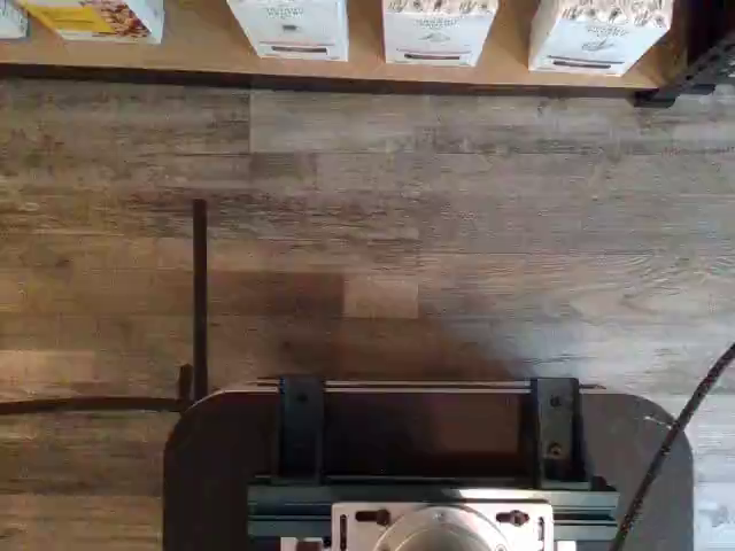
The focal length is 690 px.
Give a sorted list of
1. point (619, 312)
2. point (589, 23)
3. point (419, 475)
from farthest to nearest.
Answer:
point (619, 312) → point (589, 23) → point (419, 475)

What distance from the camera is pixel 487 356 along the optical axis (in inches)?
38.94

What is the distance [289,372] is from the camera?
1.00 m

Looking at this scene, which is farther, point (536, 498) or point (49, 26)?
point (49, 26)

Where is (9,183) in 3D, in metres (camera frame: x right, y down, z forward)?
(-0.530, -0.152, 1.006)

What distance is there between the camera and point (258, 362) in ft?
3.27

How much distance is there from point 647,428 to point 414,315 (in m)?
0.39

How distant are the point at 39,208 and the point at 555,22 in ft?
2.44

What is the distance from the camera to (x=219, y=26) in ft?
3.02

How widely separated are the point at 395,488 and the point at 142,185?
62.2 centimetres

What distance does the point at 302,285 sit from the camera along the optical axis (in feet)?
3.27

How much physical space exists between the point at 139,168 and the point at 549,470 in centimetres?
70.8

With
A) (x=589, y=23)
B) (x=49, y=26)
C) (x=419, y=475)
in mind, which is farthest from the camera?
(x=49, y=26)

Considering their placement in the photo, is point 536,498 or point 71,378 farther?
point 71,378

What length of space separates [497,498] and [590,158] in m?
0.57

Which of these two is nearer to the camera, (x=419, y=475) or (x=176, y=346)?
(x=419, y=475)

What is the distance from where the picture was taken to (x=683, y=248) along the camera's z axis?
987 millimetres

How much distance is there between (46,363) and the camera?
1007mm

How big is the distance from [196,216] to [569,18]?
22.16 inches

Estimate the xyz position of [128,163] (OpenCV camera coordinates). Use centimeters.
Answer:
(-35.9, -17.9, 100.3)

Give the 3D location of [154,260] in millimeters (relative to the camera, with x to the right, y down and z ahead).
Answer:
(-322, -41, 1002)

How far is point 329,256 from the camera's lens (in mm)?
996

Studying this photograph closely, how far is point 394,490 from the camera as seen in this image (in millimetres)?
605
